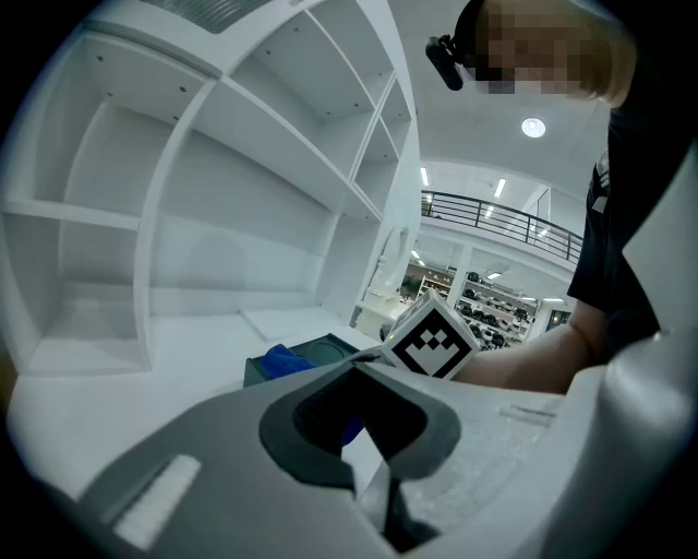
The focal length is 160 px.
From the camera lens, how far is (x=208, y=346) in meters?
0.31

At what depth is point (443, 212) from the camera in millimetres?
3770

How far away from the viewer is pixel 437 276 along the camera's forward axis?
4524 millimetres

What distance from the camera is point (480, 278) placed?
3.41 m

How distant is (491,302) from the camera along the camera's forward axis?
10.840 feet

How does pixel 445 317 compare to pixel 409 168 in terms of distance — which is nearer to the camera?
pixel 445 317

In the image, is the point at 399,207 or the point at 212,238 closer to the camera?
the point at 212,238

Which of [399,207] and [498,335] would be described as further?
[498,335]

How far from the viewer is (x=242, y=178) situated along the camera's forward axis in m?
0.41

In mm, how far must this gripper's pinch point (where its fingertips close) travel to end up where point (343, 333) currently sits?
586

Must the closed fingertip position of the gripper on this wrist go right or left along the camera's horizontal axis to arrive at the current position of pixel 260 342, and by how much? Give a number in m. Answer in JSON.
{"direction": "left", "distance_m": 0.264}

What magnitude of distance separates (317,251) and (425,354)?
750mm

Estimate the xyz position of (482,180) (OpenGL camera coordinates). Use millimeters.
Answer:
(3598, 2755, -3384)

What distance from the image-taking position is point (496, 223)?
318.0cm

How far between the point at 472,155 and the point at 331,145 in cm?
473.7

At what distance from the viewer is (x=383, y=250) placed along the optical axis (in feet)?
4.81

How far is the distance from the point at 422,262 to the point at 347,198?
15.028ft

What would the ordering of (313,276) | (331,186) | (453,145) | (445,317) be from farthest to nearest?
(453,145), (313,276), (331,186), (445,317)

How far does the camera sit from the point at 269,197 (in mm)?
516

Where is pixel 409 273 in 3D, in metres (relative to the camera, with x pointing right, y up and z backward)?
(1.817, 0.240, -4.954)

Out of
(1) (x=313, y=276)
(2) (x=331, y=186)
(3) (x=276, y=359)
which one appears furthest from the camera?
(1) (x=313, y=276)

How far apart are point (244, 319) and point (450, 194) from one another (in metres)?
4.89

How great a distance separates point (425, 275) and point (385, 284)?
363.6 cm

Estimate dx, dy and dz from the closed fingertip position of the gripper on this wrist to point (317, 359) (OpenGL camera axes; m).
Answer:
(-0.079, -0.115, -0.219)

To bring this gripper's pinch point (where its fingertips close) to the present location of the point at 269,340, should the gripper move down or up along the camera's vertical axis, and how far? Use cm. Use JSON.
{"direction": "down", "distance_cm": 11.7}

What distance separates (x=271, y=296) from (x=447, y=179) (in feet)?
17.46

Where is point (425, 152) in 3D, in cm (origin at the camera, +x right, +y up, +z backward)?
(200.8, 346.5, -353.9)
